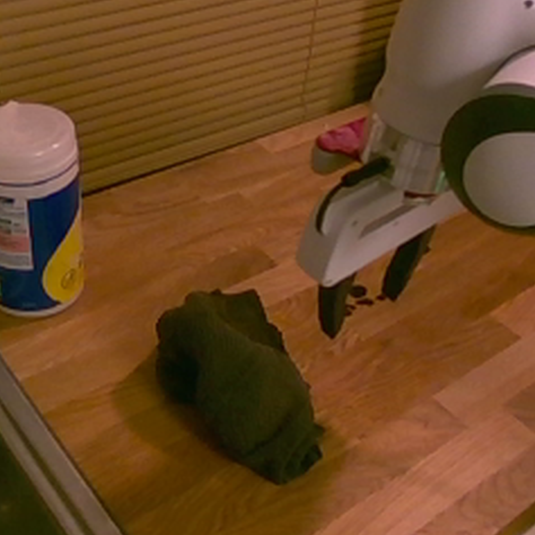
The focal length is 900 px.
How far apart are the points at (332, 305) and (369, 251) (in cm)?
7.3
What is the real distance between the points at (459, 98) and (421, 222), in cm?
15.6
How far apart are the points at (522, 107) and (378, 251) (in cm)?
22.9
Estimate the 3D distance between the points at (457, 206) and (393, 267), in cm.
8.5
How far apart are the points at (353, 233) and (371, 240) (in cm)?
3.6
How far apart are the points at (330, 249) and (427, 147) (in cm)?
10.4
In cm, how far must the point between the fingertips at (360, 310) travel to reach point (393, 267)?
5.1
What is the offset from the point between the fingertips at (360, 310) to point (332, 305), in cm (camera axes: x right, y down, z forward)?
-2.9, -1.3, -5.9
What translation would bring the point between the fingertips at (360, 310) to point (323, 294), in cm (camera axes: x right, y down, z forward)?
-3.6, -2.2, -5.6
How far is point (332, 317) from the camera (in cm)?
77.4
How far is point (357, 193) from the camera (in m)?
0.68
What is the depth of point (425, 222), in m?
0.77
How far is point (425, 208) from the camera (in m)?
0.75
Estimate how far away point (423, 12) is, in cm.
61.6
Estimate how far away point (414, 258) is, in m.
0.82
